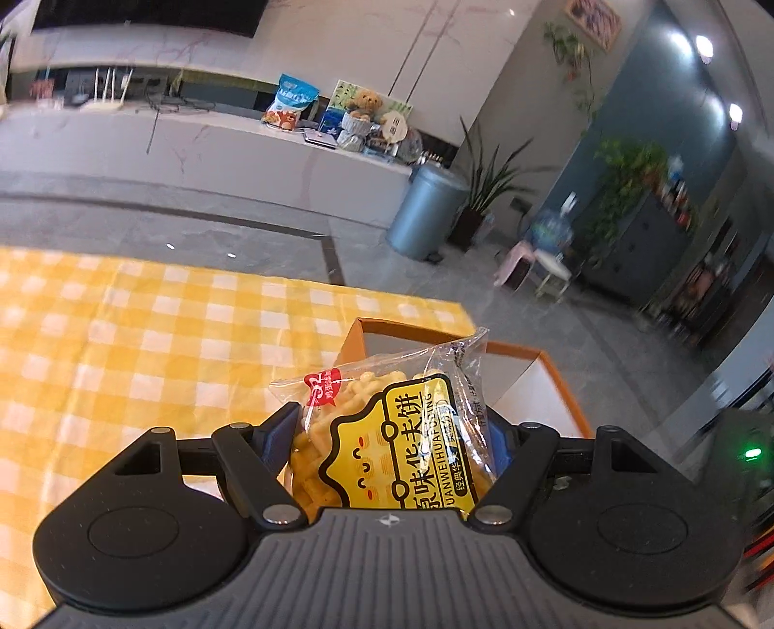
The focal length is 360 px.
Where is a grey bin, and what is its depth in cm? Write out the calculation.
Pixel: (423, 223)
Edge pixels: (403, 201), (452, 226)
Apparent size = √((452 − 403)² + (226 − 201)²) = 55 px
Actual size ≈ 24.3 cm
Distance from the camera = focal length × actual size ÷ apparent size = 360 × 24.3 ÷ 55 = 159.1 cm
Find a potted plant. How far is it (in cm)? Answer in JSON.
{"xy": [490, 180], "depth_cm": 178.6}
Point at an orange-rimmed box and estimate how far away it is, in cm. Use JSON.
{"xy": [525, 387], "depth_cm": 37.4}
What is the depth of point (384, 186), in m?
1.551
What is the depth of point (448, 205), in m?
1.465
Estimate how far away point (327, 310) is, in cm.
44.7
